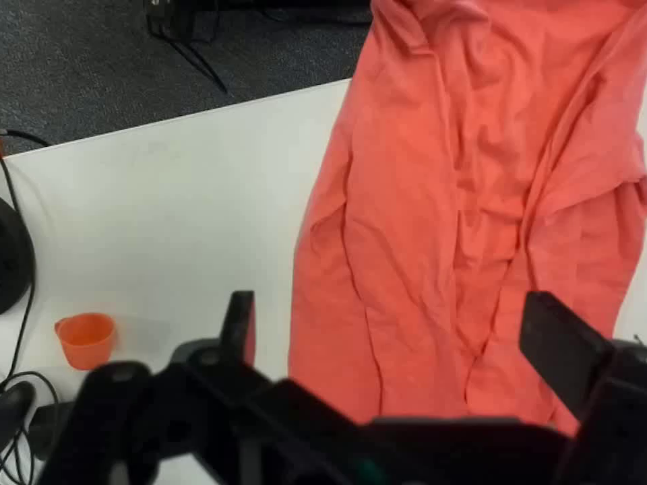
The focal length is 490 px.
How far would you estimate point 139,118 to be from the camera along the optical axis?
120.0 centimetres

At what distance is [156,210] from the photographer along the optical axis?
0.52 meters

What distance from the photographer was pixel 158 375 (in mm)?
114

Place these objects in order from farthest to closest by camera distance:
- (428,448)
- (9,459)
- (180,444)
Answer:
1. (9,459)
2. (180,444)
3. (428,448)

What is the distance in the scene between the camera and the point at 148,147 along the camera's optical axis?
19.52 inches

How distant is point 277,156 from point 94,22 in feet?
2.96

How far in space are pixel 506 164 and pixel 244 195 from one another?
269 millimetres

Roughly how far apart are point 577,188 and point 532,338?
40.1cm

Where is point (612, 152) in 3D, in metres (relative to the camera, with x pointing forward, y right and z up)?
(0.499, 0.279, 0.087)

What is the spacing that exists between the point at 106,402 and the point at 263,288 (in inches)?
17.99

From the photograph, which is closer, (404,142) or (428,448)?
(428,448)

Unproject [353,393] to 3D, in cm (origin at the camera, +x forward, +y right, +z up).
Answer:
(59.2, 3.5, -17.9)

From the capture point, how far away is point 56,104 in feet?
3.85

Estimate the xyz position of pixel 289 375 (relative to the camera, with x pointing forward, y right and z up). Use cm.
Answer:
(58.2, -4.1, -15.7)

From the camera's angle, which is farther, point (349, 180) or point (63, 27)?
point (63, 27)

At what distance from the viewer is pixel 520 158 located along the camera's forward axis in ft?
1.67

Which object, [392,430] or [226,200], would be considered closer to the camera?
[392,430]

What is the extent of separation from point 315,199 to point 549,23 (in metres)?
0.27

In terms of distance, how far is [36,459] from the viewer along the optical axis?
0.59 meters

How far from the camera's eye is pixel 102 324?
1.761 ft

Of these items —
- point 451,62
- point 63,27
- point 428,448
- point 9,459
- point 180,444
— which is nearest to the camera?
point 428,448

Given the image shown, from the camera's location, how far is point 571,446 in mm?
81

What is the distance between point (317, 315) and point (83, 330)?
259 mm
